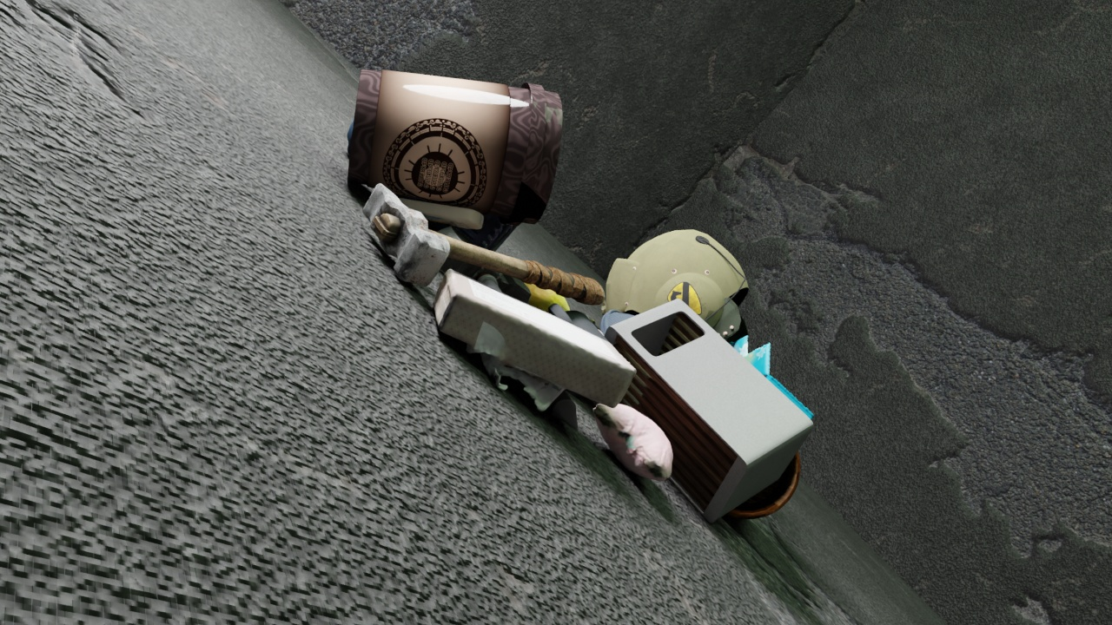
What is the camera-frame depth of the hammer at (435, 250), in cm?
85.3
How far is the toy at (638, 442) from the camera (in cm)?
80.9
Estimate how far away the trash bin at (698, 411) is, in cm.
94.1
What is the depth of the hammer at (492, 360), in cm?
85.0
